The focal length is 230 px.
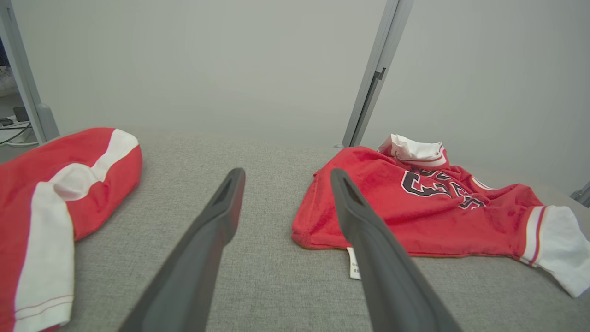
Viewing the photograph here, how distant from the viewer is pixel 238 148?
0.386m

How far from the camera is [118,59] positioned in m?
0.616

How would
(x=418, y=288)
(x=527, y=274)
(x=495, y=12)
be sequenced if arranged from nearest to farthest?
(x=418, y=288), (x=527, y=274), (x=495, y=12)

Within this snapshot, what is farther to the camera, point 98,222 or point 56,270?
point 98,222

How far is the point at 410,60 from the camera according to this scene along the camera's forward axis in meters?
0.640

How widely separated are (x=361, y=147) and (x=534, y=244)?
0.778 ft

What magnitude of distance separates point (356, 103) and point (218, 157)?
50.3 cm

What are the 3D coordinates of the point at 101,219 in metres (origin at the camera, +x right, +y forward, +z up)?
(-0.181, 0.209, -0.055)

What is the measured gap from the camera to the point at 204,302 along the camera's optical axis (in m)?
0.064

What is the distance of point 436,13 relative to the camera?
57.9cm

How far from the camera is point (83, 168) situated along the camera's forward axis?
0.761 feet

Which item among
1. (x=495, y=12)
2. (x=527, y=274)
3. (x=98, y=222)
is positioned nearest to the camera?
(x=98, y=222)

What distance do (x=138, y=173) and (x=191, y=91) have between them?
47.6 centimetres

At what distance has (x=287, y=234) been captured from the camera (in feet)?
0.786

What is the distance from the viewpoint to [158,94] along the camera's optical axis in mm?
669

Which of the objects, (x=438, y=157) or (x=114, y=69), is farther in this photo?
(x=114, y=69)

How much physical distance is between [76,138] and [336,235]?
1.104ft

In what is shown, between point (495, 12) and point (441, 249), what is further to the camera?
point (495, 12)

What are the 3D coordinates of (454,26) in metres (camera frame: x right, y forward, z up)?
(0.433, 0.595, 0.362)

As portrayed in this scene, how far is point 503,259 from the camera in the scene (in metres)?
0.257

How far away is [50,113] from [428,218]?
106.1 centimetres

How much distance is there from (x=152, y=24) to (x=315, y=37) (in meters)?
0.425

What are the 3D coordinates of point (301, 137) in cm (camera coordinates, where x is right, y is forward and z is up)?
(2.5, 75.3, 7.8)
